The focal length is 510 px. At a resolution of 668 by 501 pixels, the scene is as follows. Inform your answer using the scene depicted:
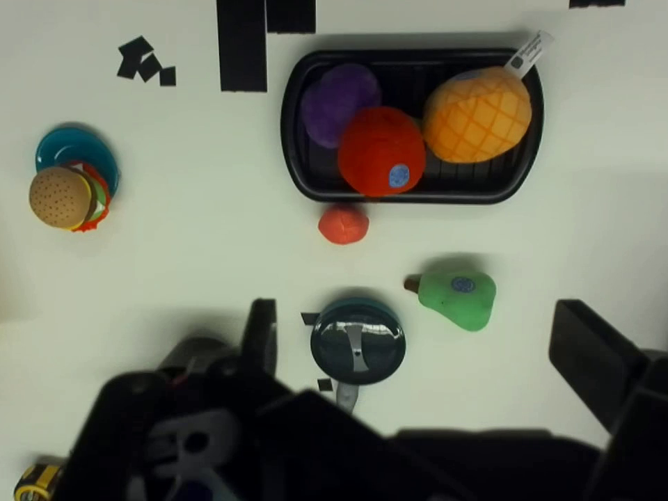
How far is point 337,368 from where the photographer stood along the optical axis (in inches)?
24.44

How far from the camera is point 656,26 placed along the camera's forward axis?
491 mm

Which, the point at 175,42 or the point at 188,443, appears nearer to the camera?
the point at 188,443

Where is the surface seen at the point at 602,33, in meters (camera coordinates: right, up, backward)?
(0.253, 0.206, -0.495)

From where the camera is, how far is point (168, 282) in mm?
627

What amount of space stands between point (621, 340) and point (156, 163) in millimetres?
533

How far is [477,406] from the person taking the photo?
668mm

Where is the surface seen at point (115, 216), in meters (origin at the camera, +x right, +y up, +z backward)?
(-0.261, 0.041, -0.599)

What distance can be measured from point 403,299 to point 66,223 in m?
0.391

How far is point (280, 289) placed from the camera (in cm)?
61.9

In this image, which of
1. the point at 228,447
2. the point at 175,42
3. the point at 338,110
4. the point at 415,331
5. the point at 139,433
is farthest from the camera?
the point at 415,331

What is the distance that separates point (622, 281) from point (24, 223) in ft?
2.321

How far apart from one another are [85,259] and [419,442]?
62.0 cm

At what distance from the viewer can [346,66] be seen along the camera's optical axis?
489 mm

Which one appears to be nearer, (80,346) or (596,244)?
(596,244)

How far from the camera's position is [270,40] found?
51.8 cm

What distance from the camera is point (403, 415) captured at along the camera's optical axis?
2.238 feet
